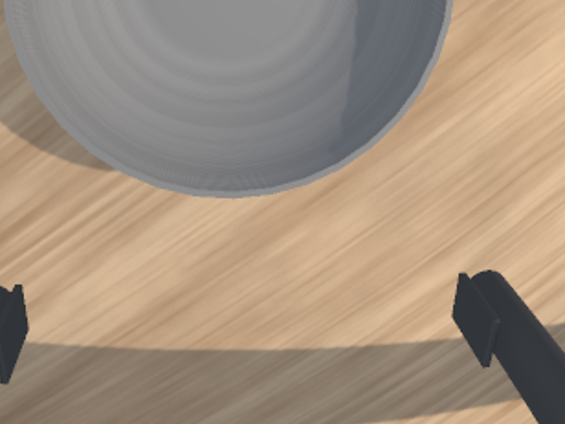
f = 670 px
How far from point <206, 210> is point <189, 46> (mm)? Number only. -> 79
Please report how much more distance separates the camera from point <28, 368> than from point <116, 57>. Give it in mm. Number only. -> 67
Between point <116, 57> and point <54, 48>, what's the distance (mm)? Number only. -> 30
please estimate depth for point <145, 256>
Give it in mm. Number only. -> 321
